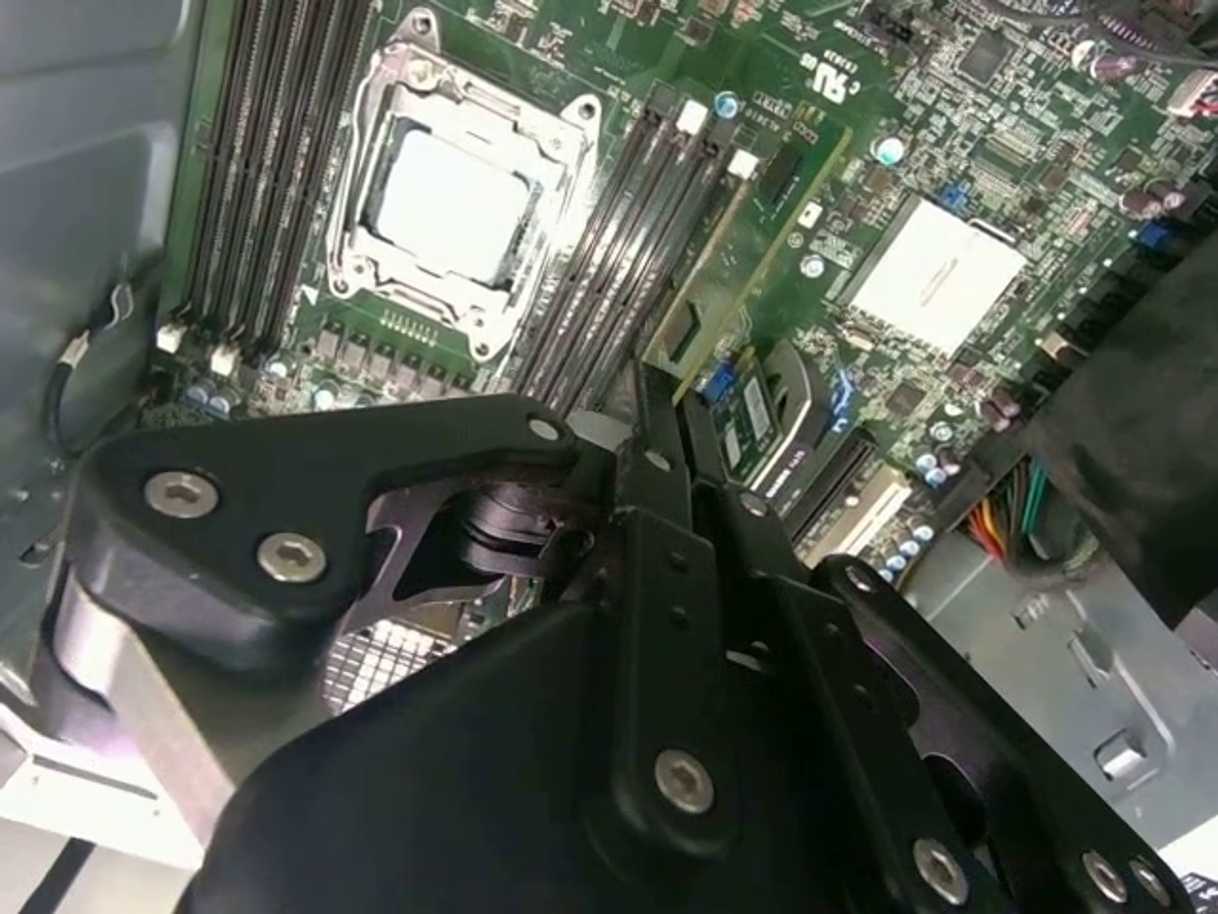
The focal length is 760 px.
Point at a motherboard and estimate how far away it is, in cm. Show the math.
Position in the image: (847, 214)
Edges: (181, 160), (1076, 311)
Apparent size = √((1076 - 181)² + (311 - 160)²) = 908 px
Physical size ≈ 31.9 cm
Distance = focal length · physical size / apparent size = 760 · 31.9 / 908 = 26.7 cm
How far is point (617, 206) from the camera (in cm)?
25.7
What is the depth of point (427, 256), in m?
0.264
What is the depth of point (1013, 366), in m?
0.283
